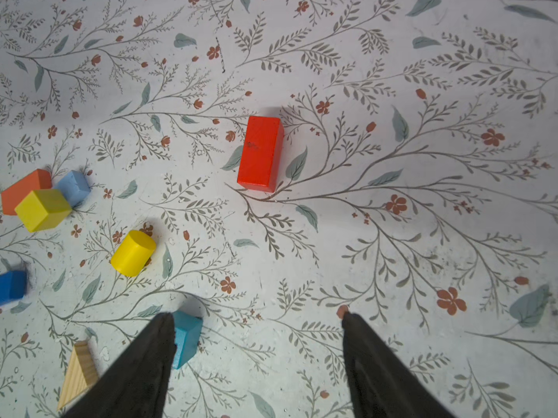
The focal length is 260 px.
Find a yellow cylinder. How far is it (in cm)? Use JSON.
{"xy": [134, 251], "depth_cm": 24.5}
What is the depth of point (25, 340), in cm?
28.9
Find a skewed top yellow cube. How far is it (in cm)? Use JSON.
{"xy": [43, 209], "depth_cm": 26.4}
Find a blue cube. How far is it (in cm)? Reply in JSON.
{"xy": [7, 289], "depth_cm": 28.8}
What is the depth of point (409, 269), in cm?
21.0
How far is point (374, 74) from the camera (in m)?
0.249
